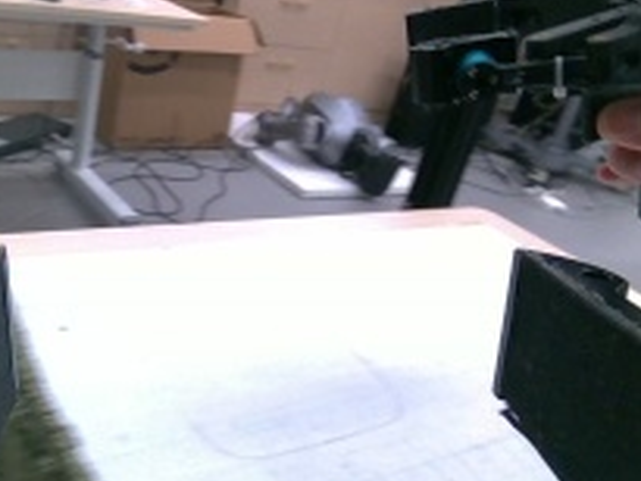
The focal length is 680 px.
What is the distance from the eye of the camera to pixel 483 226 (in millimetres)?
800

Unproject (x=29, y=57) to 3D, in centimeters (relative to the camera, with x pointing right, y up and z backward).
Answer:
(-83.9, 53.4, -186.0)

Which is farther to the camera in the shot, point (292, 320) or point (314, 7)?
point (314, 7)

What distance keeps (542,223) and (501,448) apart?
279.5 centimetres

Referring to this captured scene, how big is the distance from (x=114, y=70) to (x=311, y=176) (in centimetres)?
85.4

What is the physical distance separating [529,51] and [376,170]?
95.47 inches

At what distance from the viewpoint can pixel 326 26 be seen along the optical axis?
10.754 ft

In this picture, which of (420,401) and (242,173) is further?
(242,173)

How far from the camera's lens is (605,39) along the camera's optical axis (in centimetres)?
26.4

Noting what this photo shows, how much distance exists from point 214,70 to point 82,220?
953 mm

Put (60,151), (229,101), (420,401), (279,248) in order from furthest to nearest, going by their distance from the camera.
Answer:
1. (229,101)
2. (60,151)
3. (279,248)
4. (420,401)

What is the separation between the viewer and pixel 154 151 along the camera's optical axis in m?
2.63

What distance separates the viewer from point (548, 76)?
280 mm

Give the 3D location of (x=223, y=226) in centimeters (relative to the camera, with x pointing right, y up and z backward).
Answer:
(-9.5, 1.4, -65.1)

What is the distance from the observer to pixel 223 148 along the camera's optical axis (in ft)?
9.35

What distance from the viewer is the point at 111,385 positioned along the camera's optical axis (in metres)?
0.38

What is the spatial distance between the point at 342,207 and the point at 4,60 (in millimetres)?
1289

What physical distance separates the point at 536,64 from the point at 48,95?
193.3 centimetres

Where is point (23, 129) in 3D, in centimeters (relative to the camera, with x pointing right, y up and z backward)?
(-107.4, 40.7, -232.5)

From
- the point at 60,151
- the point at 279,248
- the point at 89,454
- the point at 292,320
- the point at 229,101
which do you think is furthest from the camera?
the point at 229,101

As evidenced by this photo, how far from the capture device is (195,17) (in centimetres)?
169.1

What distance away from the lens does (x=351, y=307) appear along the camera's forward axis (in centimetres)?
54.5

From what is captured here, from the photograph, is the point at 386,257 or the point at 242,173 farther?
the point at 242,173
